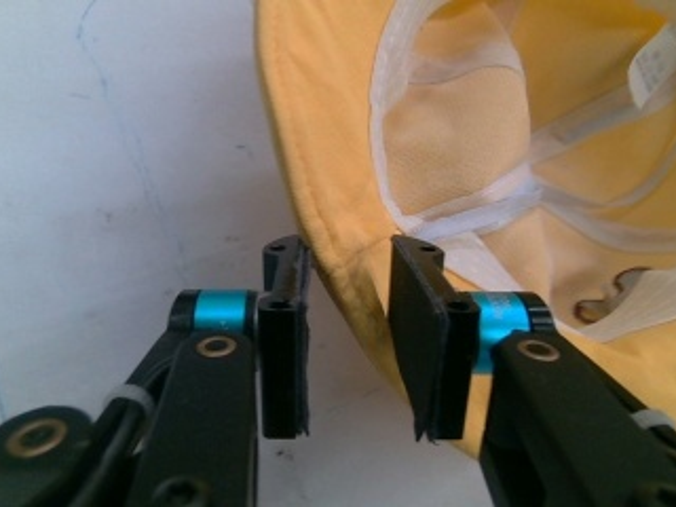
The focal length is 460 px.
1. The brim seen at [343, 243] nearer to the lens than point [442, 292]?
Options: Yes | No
No
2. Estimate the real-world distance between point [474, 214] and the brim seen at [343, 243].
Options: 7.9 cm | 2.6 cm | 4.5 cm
7.9 cm
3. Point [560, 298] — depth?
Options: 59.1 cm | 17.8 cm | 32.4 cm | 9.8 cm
17.8 cm
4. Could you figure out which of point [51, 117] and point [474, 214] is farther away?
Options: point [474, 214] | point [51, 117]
point [474, 214]
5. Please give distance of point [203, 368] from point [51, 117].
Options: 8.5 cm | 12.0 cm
12.0 cm
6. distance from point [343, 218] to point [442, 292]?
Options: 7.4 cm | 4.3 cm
4.3 cm
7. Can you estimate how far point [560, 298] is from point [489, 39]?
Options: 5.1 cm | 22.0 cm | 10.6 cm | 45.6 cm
10.6 cm
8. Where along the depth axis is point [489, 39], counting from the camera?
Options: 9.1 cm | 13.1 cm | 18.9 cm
18.9 cm
